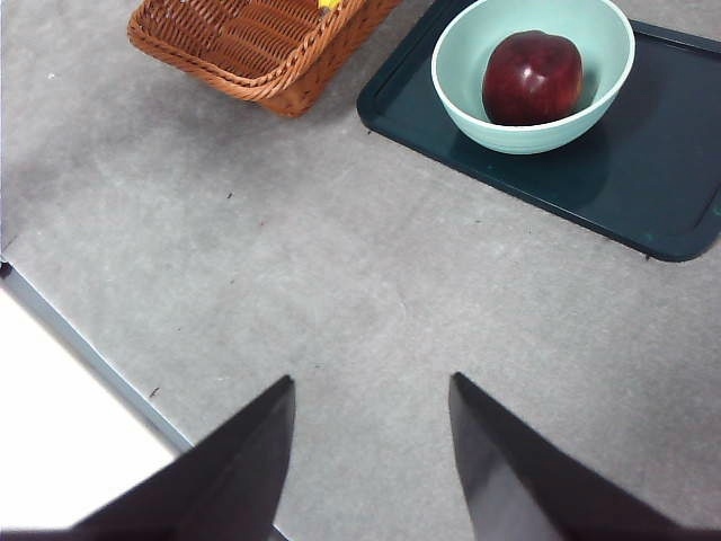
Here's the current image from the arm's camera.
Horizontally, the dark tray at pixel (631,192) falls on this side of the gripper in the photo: right
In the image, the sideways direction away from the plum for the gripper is left.
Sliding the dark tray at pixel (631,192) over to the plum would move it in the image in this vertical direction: up.
